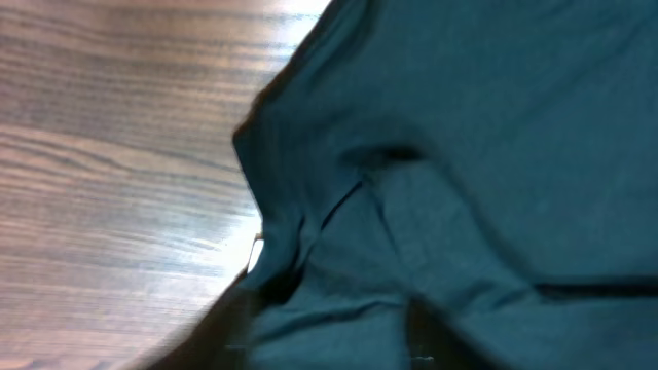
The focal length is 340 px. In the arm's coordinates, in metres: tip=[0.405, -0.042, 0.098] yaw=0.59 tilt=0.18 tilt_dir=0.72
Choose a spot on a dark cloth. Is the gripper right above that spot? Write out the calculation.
Dark cloth: pixel (446, 139)
Spot straight below the gripper: (296, 169)
Error right in the image ≈ 0.090 m
Error up in the image ≈ 0.013 m
Image right, in the arm's axes = (cos(yaw), sin(yaw)) = (cos(0.59), sin(0.59)) = (0.831, 0.556)
Image up, in the arm's axes = (-sin(yaw), cos(yaw)) = (-0.556, 0.831)
Move = error right * image right + error up * image up = 0.090 * (0.831, 0.556) + 0.013 * (-0.556, 0.831) = (0.068, 0.061) m
Goal = tip + move = (0.405, -0.042) + (0.068, 0.061) = (0.473, 0.019) m
Distance to move = sqrt(0.068^2 + 0.061^2) = 0.091 m
Lined up (within 0.02 m)? 0.091 >= 0.02, so no
